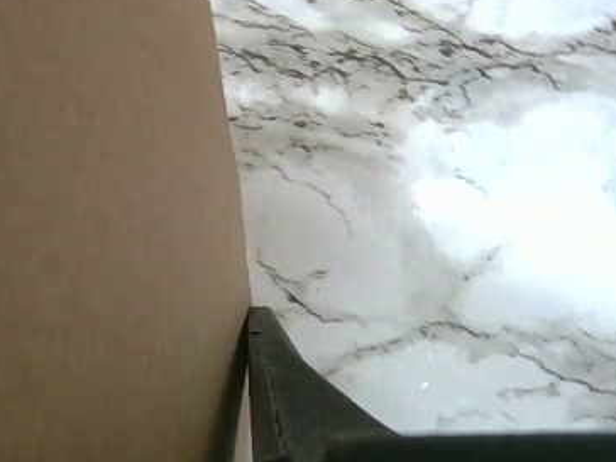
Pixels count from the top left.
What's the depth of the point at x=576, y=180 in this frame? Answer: 0.187 m
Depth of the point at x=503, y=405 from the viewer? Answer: 0.187 m
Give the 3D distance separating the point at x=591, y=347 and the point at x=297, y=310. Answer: 0.080 m
